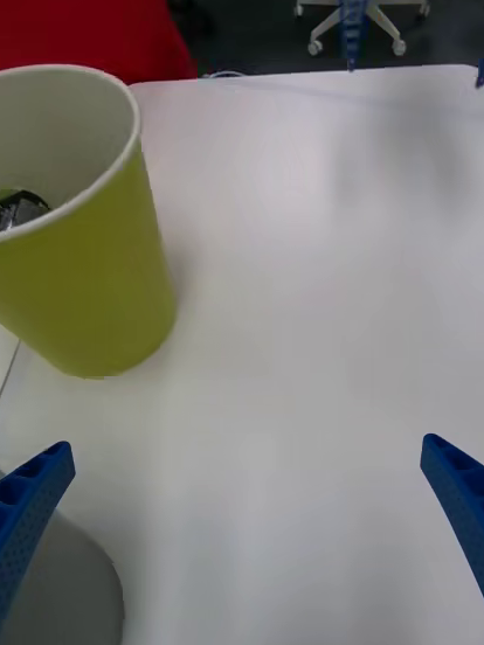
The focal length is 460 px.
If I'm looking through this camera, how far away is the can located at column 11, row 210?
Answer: 17.3 inches or so.
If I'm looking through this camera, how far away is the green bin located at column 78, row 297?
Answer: 13.7 inches or so.
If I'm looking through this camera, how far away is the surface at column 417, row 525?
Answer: 14.5 inches or so.
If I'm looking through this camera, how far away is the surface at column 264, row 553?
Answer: 14.5 inches or so.
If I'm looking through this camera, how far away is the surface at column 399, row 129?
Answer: 25.2 inches or so.
